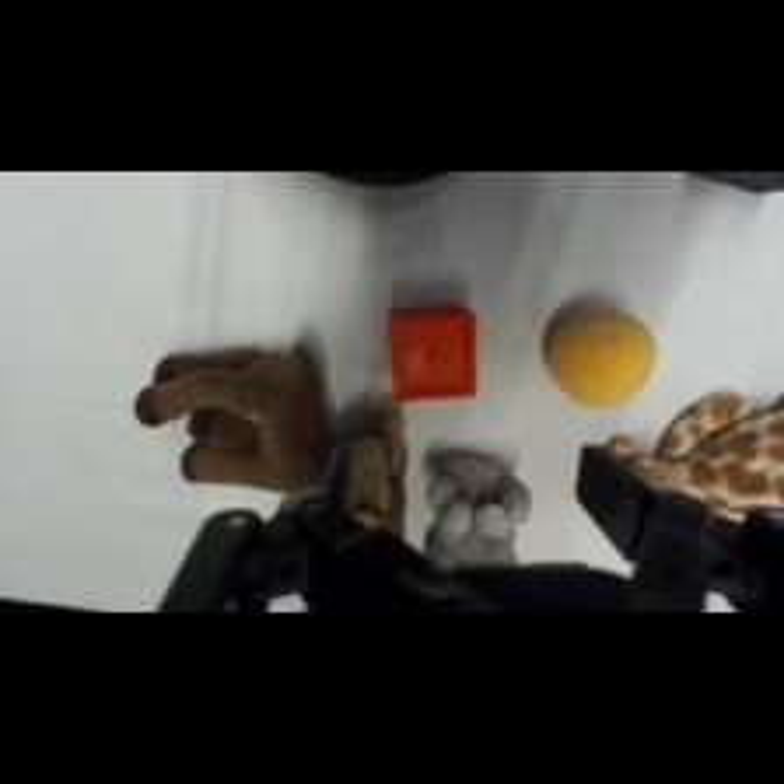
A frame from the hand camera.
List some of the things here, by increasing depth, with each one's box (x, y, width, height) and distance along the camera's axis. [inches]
orange ball: [546, 312, 112, 94]; 11.0 in
red plastic box: [388, 304, 88, 98]; 11.0 in
brown plush toy: [136, 346, 270, 190]; 12.0 in
gray plush toy: [424, 455, 108, 115]; 12.4 in
giraffe plush toy: [609, 396, 175, 122]; 12.7 in

